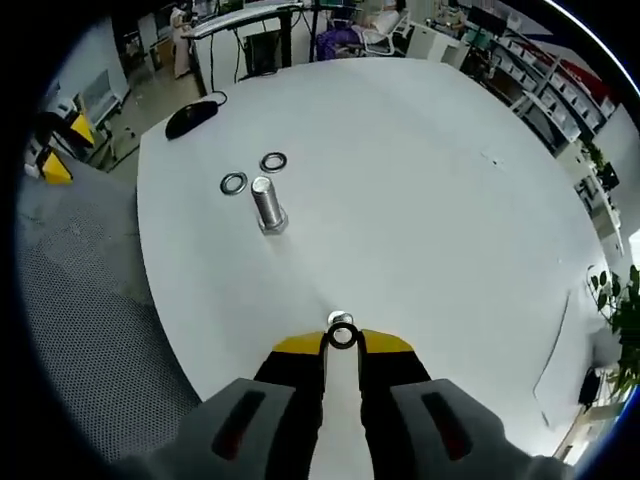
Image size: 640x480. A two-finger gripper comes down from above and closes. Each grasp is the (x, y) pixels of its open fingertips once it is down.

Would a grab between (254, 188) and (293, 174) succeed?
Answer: No

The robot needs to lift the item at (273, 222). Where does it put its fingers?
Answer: [[247, 215], [288, 197]]

